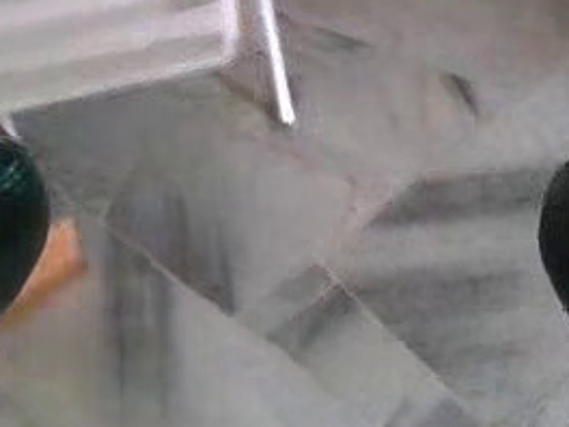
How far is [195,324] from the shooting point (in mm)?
1061

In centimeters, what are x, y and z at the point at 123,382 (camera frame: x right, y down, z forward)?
(-18.3, 19.1, 100.8)

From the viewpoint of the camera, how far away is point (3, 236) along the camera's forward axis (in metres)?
0.092

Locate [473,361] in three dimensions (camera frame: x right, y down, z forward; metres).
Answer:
(0.206, 0.161, 1.005)

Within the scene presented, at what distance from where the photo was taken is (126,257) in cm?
114.8

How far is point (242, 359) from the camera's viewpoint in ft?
3.351

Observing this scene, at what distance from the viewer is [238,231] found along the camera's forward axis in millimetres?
1168

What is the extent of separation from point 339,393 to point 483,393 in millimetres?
153

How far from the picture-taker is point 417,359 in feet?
3.315

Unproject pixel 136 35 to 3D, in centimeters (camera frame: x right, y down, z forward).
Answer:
(-15.9, -19.0, 92.4)

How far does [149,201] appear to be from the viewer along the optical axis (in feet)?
4.005

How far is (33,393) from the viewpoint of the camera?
39.59 inches

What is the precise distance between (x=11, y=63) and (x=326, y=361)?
18.79 inches

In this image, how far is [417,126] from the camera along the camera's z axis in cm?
130.3

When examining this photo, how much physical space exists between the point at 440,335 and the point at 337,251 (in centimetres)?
17.4
